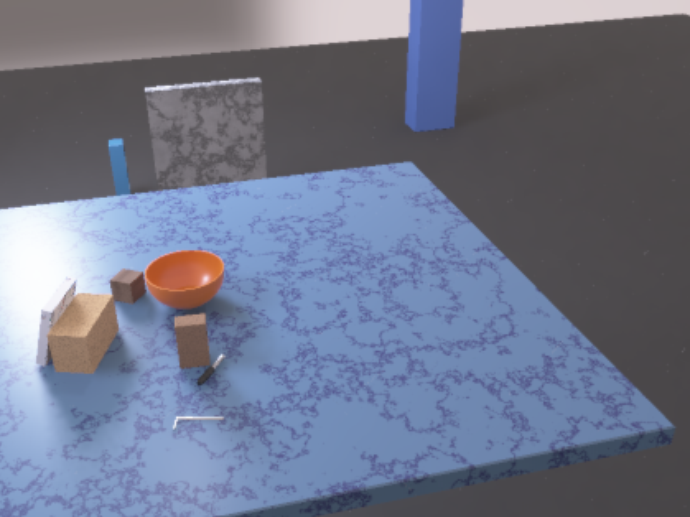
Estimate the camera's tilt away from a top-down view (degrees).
60
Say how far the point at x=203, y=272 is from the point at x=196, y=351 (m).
0.211
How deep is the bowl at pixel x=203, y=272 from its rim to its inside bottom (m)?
0.050
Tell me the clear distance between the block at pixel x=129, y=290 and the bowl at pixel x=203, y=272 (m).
0.017
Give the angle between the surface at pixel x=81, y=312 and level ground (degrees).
0
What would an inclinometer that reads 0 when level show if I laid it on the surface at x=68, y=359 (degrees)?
90
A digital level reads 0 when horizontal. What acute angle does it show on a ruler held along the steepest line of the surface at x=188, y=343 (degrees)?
90
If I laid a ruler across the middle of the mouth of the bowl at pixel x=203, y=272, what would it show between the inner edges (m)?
0.117
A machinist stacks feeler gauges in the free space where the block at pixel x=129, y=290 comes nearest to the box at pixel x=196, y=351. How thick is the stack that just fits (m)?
0.166
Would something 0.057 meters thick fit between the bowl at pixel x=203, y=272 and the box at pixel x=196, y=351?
Yes.
